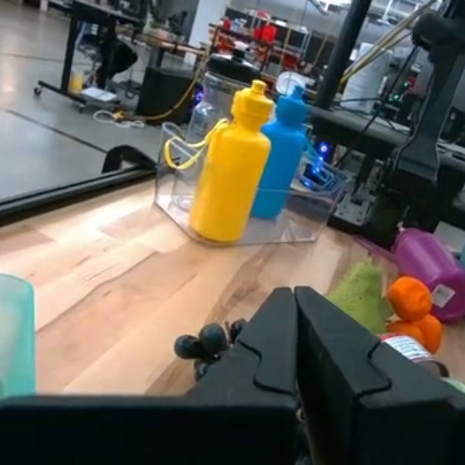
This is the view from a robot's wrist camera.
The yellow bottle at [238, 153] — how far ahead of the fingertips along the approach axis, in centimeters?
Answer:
Around 38.4 centimeters
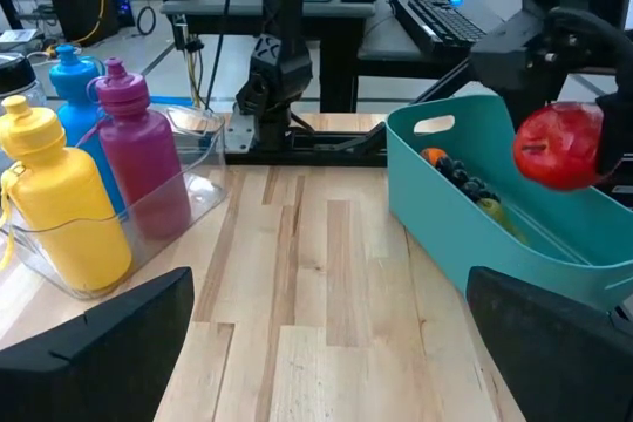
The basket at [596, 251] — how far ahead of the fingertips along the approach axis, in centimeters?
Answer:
Around 26.6 centimeters
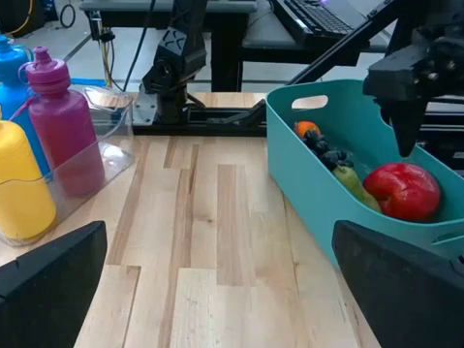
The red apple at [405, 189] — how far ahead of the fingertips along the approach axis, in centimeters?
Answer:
Around 23.9 centimeters
